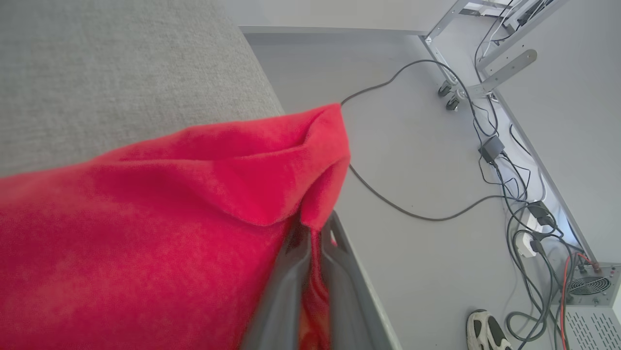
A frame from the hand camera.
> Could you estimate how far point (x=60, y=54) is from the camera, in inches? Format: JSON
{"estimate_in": 5.2}
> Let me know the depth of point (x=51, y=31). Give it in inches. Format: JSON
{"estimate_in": 5.4}
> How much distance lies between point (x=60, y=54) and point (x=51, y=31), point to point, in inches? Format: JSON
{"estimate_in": 1.0}
